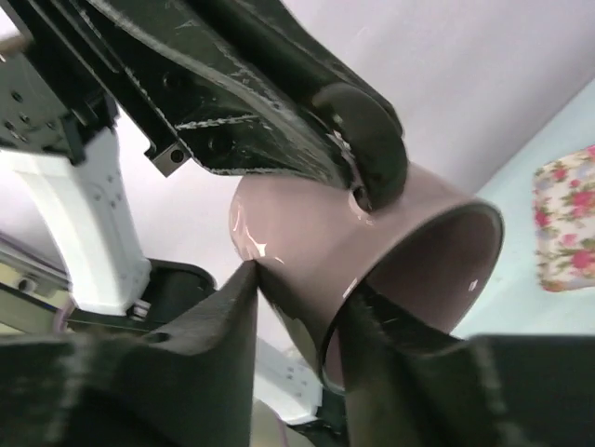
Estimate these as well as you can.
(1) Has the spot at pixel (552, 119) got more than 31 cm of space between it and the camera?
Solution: yes
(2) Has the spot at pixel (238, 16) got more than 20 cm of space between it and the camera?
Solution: no
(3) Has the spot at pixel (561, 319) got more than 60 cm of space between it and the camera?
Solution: no
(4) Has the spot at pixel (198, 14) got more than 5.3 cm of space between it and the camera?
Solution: yes
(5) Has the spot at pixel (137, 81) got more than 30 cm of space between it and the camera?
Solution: no
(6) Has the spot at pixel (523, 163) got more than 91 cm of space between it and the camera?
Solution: no
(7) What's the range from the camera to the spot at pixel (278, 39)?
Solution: I'd estimate 11.2 cm.
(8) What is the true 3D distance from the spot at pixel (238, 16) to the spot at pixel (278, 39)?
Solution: About 1.6 cm apart.
